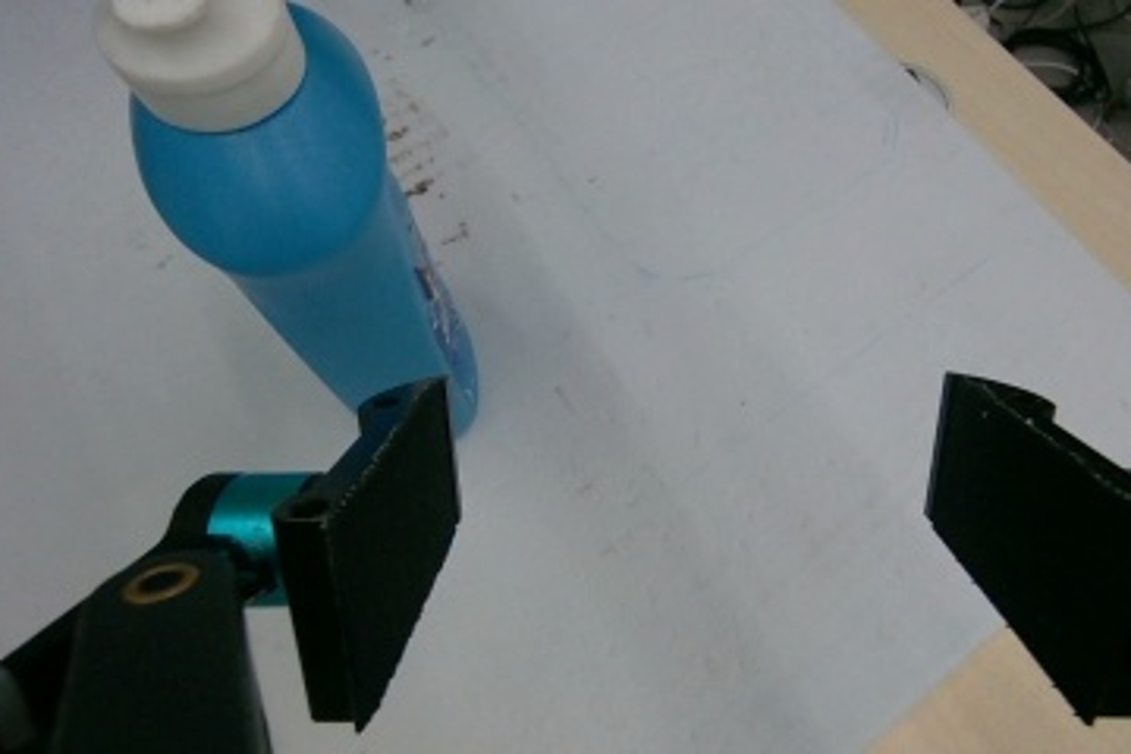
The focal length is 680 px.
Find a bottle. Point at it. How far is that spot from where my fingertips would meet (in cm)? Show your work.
Where the fingertips would meet: at (674, 428), depth ≈ 11.2 cm
Bottle: at (259, 142), depth ≈ 13.0 cm
Forward = object depth − fingertip depth = 13.0 − 11.2 = 1.8 cm
Right of the fingertips ≈ -7.8 cm
Down from the fingertips ≈ -5.4 cm
Distance = √(forward² + right² + down²) = √(1.8² + (-7.8)² + (-5.4)²) = 9.7 cm
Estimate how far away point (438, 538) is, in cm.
9.5
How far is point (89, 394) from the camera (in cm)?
28.5
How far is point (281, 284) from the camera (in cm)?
14.7
